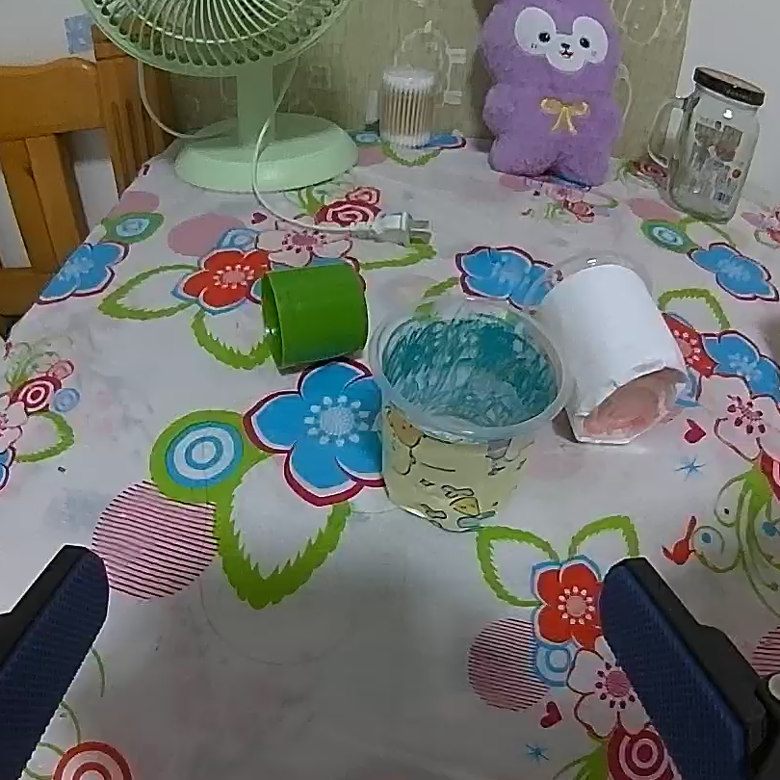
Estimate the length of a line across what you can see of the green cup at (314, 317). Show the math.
Physical span ≈ 5.0 cm
Edge pixels: (309, 266), (320, 361)
Span in pixels = √((320 − 309)² + (361 − 266)²) = 96 px
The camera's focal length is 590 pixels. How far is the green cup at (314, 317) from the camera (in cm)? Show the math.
Depth = focal length × physical span / span in pixels = 590 × 5.0 / 96 = 30.7 cm
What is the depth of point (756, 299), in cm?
38.6
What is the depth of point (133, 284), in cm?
38.1
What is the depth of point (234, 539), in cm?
24.0
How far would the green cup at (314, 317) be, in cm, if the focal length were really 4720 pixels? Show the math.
Depth = focal length × physical span / span in pixels = 4720 × 5.0 / 96 = 245.8 cm
